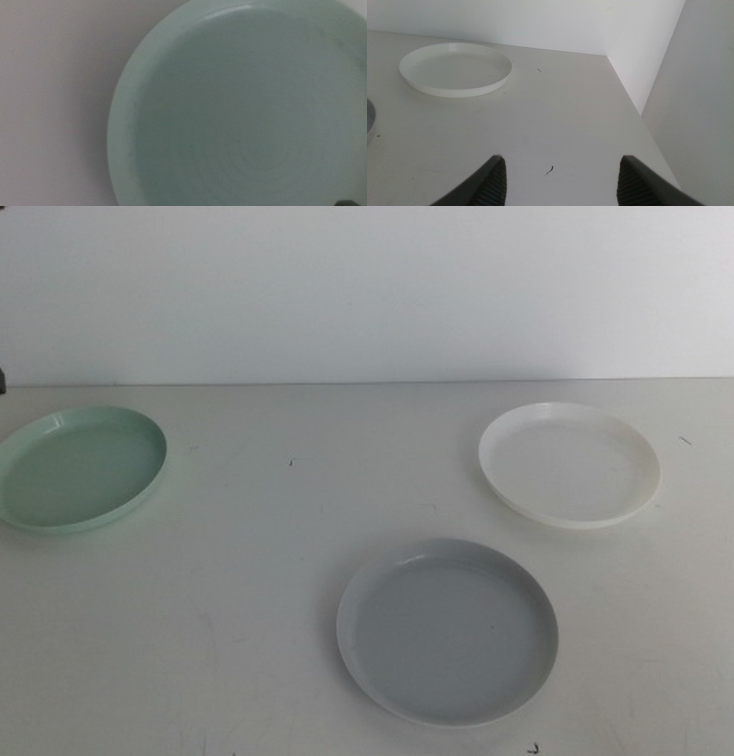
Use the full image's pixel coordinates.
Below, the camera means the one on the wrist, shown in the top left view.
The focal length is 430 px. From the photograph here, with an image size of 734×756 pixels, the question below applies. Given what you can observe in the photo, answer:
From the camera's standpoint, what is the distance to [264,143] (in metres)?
0.269

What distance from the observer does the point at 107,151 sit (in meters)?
0.262

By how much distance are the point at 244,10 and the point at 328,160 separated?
4.33 inches

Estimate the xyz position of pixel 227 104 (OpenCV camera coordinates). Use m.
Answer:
(0.027, 0.001, 0.272)

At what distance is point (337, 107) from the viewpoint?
0.912 ft

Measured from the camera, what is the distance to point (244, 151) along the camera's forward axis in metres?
0.267

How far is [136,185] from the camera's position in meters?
0.258

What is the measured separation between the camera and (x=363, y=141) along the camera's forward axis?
275 mm

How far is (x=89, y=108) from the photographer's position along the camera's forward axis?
0.877 feet

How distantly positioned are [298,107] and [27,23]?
178mm

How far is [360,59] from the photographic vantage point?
0.285 m

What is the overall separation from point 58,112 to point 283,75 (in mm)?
143

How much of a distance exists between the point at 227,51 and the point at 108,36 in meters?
0.076

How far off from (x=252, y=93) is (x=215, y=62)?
30 millimetres

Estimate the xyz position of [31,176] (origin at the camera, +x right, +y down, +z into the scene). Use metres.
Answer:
(-0.089, 0.044, 0.256)

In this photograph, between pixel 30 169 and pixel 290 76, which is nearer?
pixel 30 169

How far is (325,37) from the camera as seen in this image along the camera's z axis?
0.941 feet

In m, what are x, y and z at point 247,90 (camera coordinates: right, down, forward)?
(0.040, -0.008, 0.275)

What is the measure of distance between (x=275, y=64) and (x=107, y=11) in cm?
11.2
